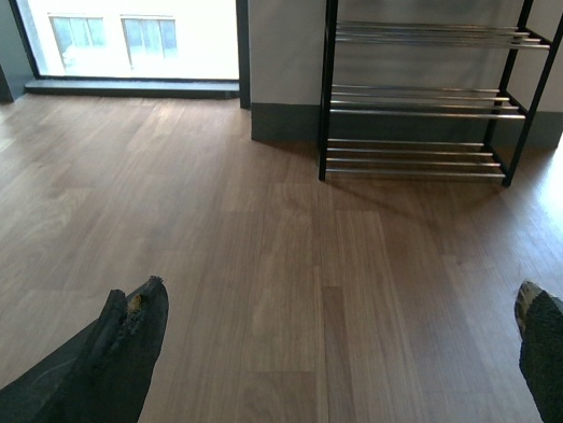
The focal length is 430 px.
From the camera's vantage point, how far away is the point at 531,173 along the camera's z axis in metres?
1.13

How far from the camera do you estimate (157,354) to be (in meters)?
0.10

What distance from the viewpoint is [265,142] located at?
4.276 ft

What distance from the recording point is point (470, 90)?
1.21 metres

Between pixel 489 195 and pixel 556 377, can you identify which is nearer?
pixel 556 377

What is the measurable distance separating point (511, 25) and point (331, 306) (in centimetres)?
88.9

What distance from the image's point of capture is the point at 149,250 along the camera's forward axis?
88.9cm

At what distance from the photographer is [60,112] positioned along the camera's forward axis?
5.062 feet

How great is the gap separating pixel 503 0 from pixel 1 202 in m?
1.34

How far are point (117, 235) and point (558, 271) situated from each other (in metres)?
0.90

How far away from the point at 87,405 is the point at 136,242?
88.3cm

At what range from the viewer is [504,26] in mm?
1079

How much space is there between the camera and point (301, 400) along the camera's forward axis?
0.62 metres

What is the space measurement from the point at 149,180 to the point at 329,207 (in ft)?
1.57

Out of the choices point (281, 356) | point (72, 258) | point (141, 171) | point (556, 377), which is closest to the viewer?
point (556, 377)

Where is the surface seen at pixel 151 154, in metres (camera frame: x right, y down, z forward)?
(-0.376, -0.166, 1.255)

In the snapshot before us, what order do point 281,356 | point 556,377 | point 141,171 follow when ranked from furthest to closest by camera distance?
point 141,171
point 281,356
point 556,377

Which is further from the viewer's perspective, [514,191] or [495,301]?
[514,191]

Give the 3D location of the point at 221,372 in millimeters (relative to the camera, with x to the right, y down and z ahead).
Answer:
(-90, 244, 657)

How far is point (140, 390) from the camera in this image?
8.8cm

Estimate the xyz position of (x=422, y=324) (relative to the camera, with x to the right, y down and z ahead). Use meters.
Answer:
(0.240, 0.192, 0.723)

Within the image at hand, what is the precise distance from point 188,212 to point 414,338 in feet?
1.85

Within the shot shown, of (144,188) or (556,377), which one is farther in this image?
(144,188)
